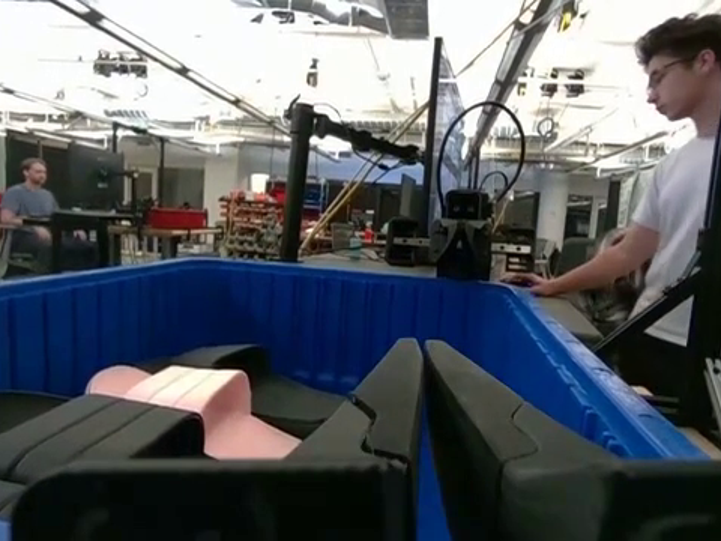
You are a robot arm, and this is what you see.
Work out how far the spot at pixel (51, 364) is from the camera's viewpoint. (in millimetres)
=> 433 millimetres.
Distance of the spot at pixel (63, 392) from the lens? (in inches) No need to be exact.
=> 18 inches.
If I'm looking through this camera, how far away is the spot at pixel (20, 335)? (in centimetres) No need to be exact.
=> 40 centimetres.
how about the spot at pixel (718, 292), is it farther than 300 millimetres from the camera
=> Yes.
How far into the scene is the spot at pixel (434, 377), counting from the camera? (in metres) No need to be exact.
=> 0.09 metres.
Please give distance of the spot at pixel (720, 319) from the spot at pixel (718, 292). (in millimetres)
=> 39 millimetres.
